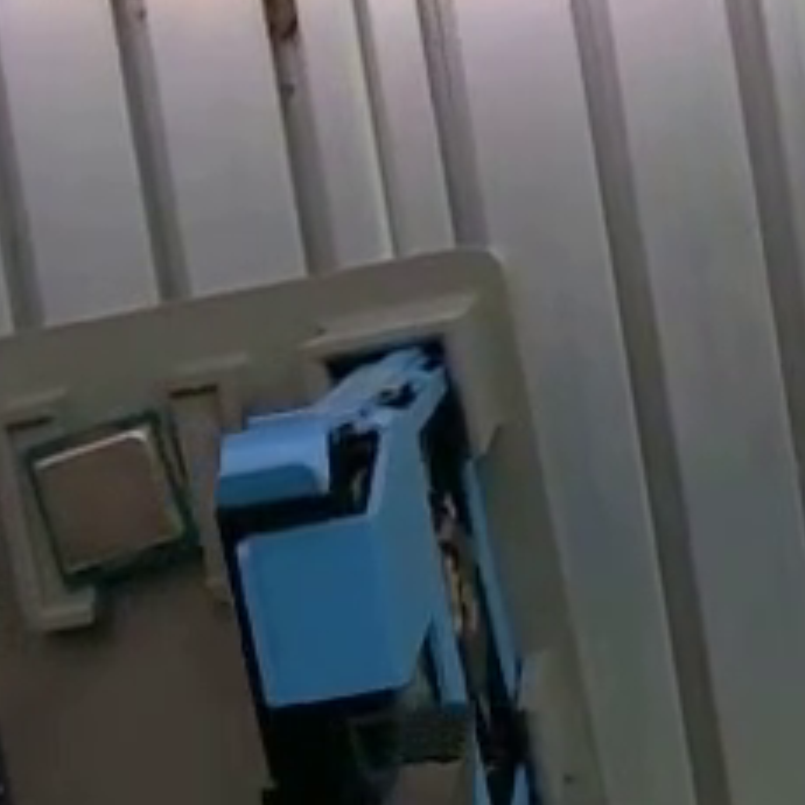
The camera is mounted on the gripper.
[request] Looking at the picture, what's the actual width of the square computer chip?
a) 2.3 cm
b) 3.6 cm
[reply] b) 3.6 cm
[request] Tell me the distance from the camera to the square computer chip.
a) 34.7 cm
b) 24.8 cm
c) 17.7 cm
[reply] a) 34.7 cm
